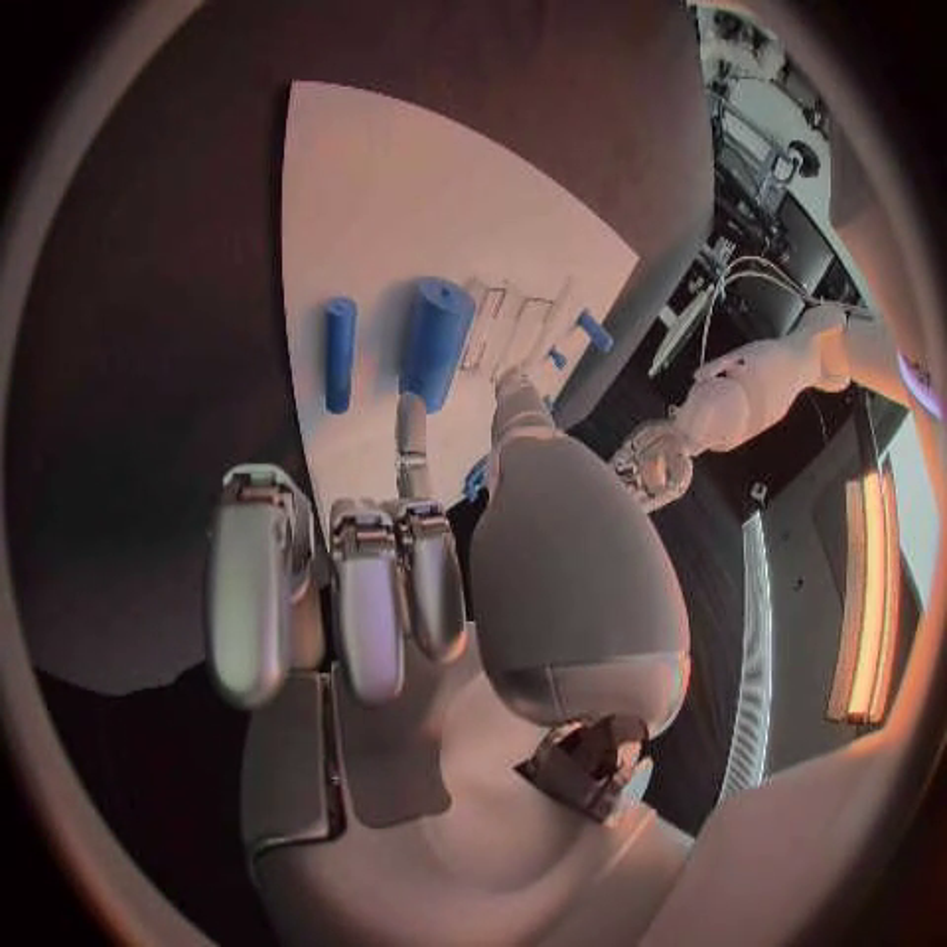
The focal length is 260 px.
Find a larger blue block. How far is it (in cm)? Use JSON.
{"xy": [442, 314], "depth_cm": 11.8}
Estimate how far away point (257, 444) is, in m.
0.12
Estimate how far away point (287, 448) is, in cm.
14.4
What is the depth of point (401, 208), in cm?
9.5
